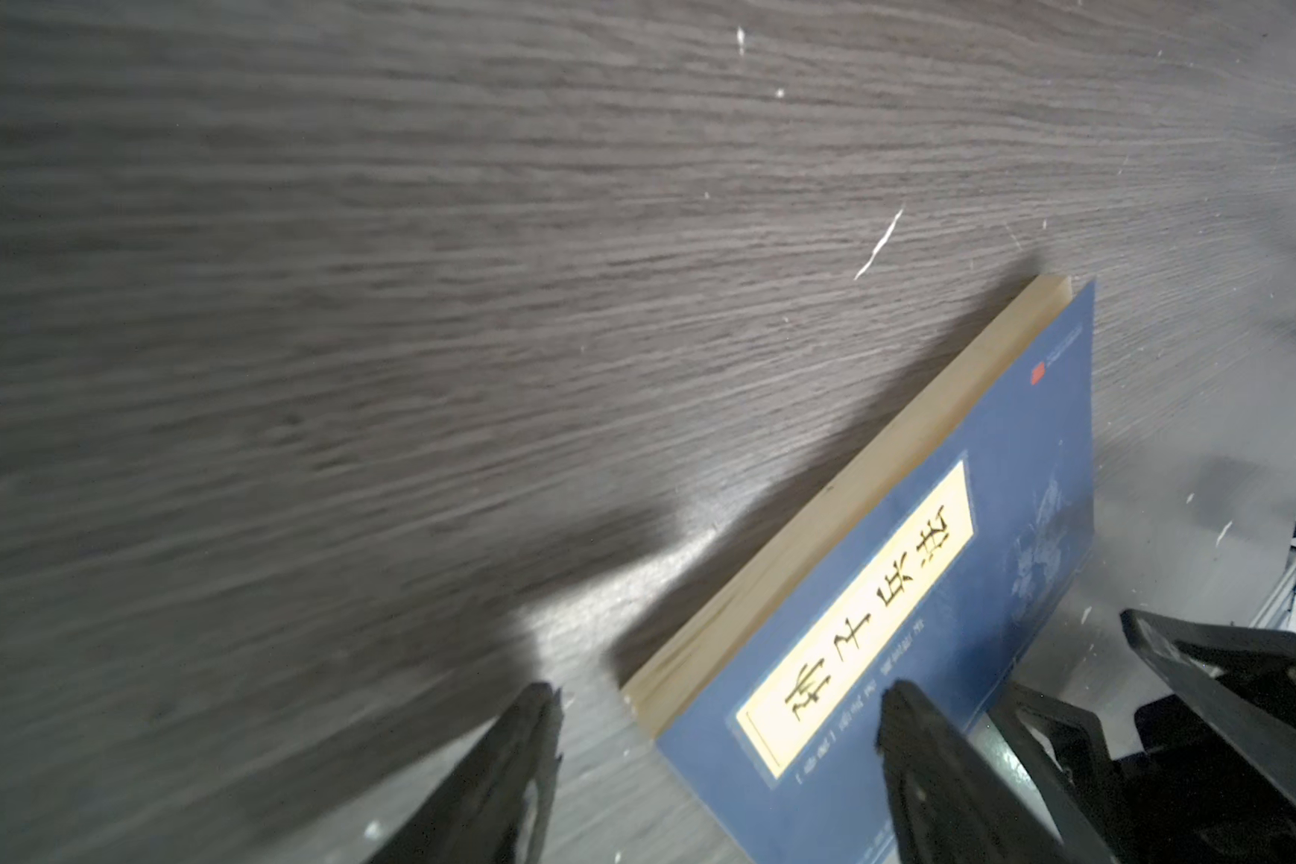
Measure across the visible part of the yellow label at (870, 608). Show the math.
Physical span ≈ 9.0 cm
Edge pixels: (754, 749), (967, 493)
Span in the image = √((967 − 754)² + (749 − 493)²) = 333 px
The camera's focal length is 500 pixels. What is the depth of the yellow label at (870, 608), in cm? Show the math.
Distance = focal length × physical span / span in the image = 500 × 9.0 / 333 = 13.5 cm
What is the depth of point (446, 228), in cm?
7.9
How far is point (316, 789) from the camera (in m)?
0.084
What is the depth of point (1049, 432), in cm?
17.0
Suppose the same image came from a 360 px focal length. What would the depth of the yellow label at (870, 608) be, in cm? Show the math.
Distance = focal length × physical span / span in the image = 360 × 9.0 / 333 = 9.7 cm
